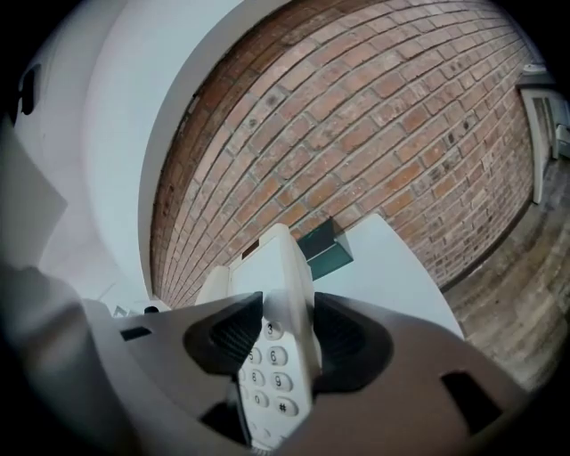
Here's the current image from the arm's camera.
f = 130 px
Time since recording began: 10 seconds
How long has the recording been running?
It has been running for 10 seconds.
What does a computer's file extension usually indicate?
The file's type or format
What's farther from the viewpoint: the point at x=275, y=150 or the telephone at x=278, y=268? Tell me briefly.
The point at x=275, y=150 is farther.
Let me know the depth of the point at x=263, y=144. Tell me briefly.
It's 0.359 metres away.
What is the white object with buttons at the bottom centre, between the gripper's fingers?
A telephone
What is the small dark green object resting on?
A white surface
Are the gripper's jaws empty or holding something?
Holding something
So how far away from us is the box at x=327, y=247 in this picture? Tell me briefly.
Looks like 0.315 metres.
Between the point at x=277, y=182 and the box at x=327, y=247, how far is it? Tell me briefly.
I get 0.243 metres.
